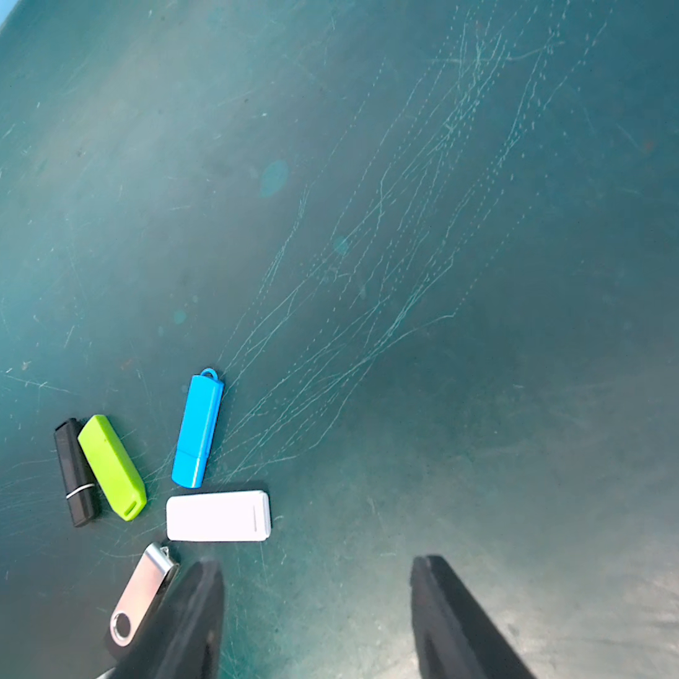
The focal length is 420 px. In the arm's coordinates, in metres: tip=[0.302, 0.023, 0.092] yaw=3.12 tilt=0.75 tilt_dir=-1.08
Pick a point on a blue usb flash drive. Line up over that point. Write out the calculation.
Blue usb flash drive: pixel (205, 388)
Going straight down, the gripper lands at: (395, 523)
Gap right in the image ≈ -0.094 m
Gap up in the image ≈ 0.054 m
Image right, in the arm's axes = (cos(yaw), sin(yaw)) = (cos(3.12), sin(3.12)) = (-1.000, 0.022)
Image up, in the arm's axes = (-sin(yaw), cos(yaw)) = (-0.022, -1.000)
Move = gap right * image right + gap up * image up = -0.094 * (-1.000, 0.022) + 0.054 * (-0.022, -1.000) = (0.093, -0.056) m
Goal = tip + move = (0.302, 0.023) + (0.093, -0.056) = (0.395, -0.033) m
Distance to move = sqrt(0.093^2 + (-0.056)^2) = 0.109 m
Lined up to begin with (within 0.02 m)? 0.109 >= 0.02, so no
